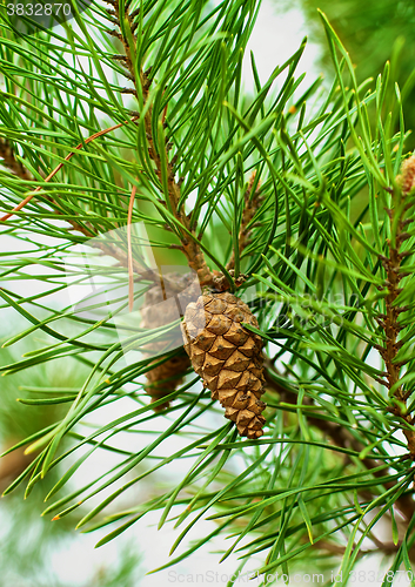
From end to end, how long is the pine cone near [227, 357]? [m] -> The object referred to as the pine cone near [227, 357] is roughly 0.046 m long.
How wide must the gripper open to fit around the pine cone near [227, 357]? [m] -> The real-world width of the pine cone near [227, 357] is close to 0.022 m.
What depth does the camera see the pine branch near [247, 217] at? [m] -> The camera sees the pine branch near [247, 217] at a depth of 0.213 m.
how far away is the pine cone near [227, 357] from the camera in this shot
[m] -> The pine cone near [227, 357] appears at a camera distance of 0.179 m.
